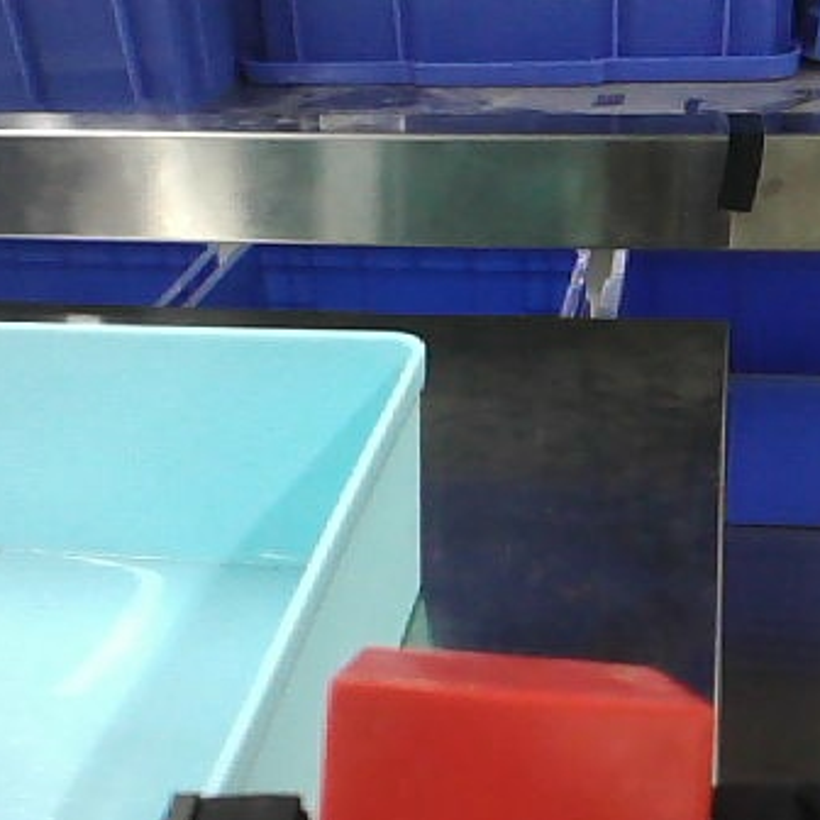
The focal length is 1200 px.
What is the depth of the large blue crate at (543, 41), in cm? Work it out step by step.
True size: about 32.1 cm
Endpoints: (264, 41), (794, 41)
Size in pixels = 794 - 264 = 530 px
Distance = focal length * true size / size in pixels = 1200 * 32.1 / 530 = 72.7 cm
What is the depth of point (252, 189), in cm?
62.9
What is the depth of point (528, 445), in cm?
54.5
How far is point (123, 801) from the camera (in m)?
0.375
